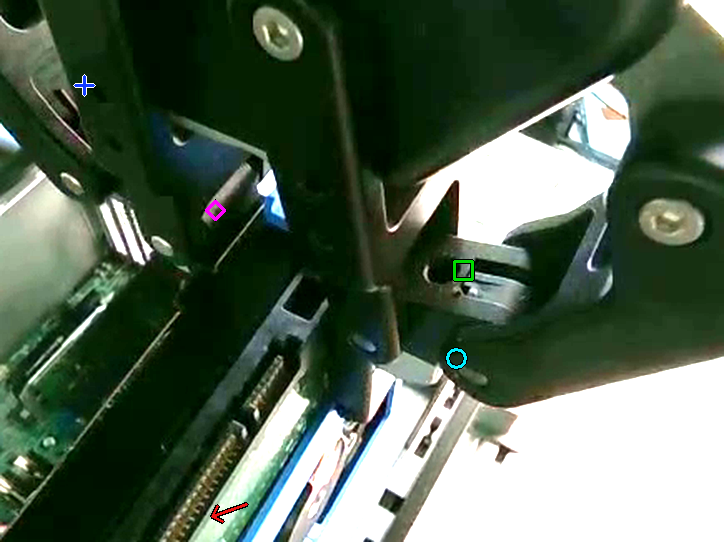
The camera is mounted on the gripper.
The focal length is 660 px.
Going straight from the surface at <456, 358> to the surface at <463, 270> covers 0.6 inches.
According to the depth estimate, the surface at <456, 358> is 4.4 inches from the camera.
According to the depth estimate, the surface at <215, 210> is 4.8 inches from the camera.
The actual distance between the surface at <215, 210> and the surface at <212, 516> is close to 2.2 inches.
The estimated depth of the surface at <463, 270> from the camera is 4.4 inches.
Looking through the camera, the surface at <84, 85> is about 3.5 inches away.
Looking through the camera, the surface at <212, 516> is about 4.5 inches away.
